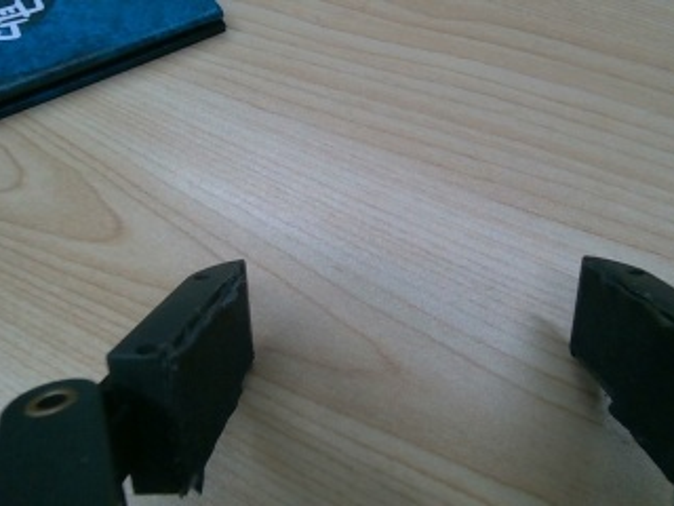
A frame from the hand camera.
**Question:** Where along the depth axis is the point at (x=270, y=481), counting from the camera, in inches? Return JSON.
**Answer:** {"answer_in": 3.7}

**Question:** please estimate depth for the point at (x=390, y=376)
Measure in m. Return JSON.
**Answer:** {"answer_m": 0.102}

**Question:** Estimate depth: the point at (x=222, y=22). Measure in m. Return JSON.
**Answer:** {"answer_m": 0.163}

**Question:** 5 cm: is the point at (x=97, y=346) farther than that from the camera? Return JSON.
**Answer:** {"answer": true}

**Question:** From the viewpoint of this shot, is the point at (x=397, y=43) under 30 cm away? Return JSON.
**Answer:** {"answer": true}

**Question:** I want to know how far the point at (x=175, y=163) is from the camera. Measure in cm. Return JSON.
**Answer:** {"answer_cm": 13.7}

